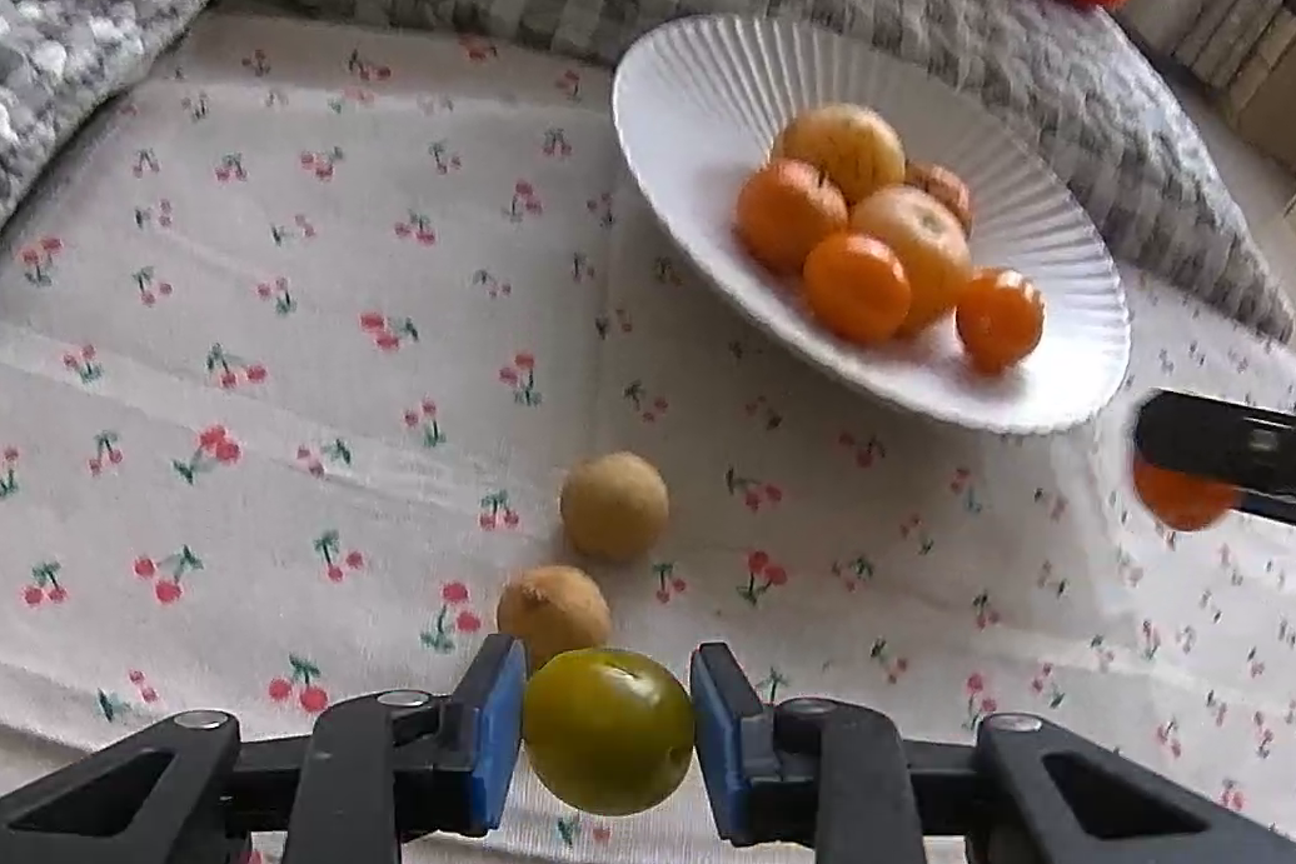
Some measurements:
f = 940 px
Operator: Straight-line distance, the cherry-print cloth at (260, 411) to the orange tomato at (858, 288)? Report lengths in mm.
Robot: Somewhere around 178 mm.
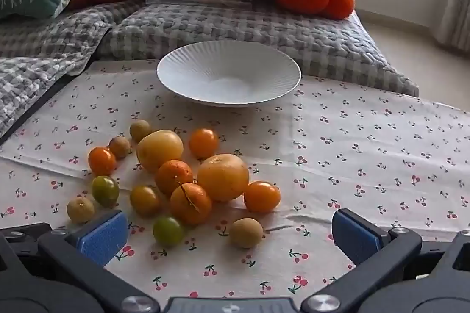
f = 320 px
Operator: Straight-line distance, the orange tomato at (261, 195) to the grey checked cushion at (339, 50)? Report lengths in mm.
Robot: Somewhere around 353 mm.
